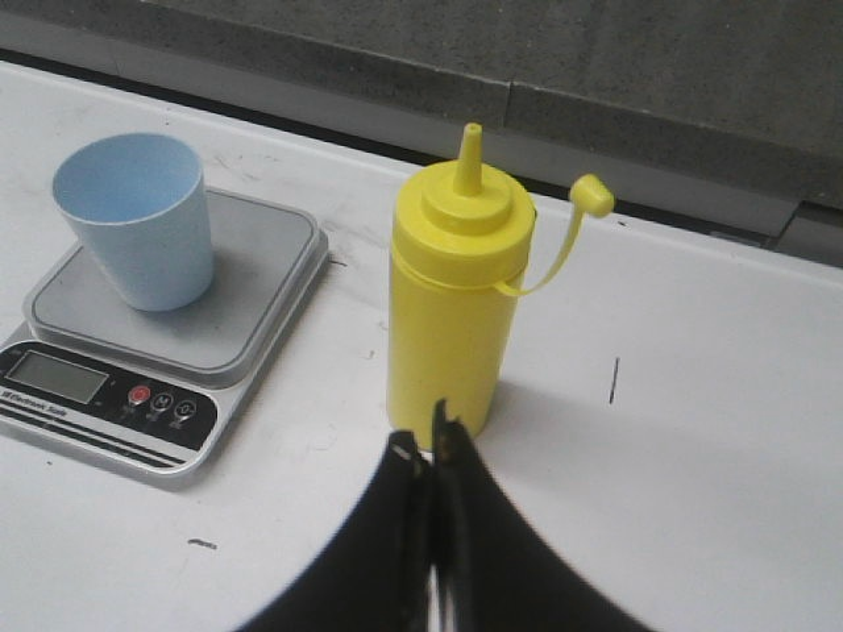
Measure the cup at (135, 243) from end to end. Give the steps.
Physical span: about 9.7 cm
Edge pixels: (121, 136), (144, 309)
Apparent span = sqrt((144 - 121)^2 + (309 - 136)^2) = 175 px
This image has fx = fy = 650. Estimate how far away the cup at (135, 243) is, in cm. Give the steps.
Depth = focal length * physical span / apparent span = 650 * 9.7 / 175 = 36.0 cm
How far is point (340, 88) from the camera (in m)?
0.52
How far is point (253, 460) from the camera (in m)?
0.36
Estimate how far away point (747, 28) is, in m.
0.55
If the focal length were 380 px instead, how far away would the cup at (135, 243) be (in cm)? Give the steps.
Depth = focal length * physical span / apparent span = 380 * 9.7 / 175 = 21.1 cm
